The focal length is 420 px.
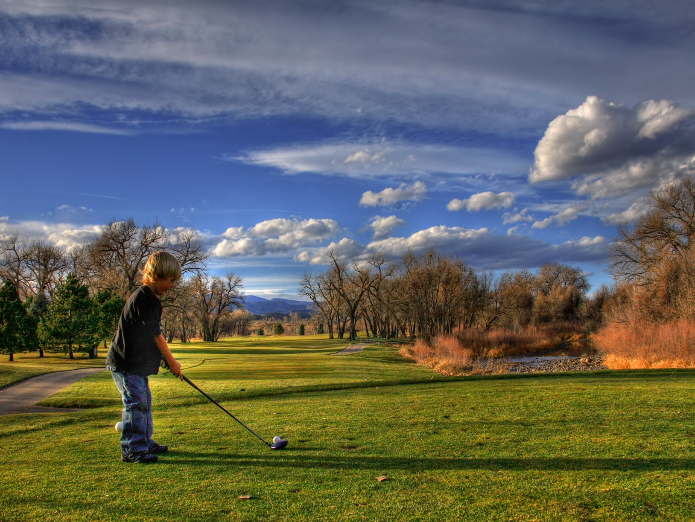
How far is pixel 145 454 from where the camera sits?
4.68m

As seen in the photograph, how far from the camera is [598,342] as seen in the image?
2582 cm

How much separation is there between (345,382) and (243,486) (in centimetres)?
926

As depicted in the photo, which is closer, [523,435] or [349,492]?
[349,492]

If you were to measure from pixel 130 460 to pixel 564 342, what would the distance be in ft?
145

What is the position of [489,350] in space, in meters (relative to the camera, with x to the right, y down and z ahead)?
(10.72, 6.80, 32.17)

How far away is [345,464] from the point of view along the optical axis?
4.38 m

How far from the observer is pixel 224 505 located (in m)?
3.40

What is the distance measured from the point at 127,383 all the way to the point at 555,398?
23.9ft

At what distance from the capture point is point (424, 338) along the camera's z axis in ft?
129

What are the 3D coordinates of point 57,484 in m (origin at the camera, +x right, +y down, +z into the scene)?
(-2.75, 2.11, 3.95)

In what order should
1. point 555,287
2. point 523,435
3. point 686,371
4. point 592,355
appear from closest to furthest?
point 523,435, point 686,371, point 592,355, point 555,287

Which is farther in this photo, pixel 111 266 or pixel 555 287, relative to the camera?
pixel 555 287

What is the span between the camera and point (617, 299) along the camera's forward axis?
113ft

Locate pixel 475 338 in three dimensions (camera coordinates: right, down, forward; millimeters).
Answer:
(10210, 6212, 33943)

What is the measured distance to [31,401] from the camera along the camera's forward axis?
11.1 metres

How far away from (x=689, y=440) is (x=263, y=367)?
18.1 meters

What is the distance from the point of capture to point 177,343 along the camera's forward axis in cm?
5551

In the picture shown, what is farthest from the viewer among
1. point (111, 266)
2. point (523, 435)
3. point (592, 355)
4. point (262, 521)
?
point (111, 266)

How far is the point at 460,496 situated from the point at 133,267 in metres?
50.1

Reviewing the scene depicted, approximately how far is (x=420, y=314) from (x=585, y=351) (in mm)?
14434

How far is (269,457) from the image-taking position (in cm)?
472
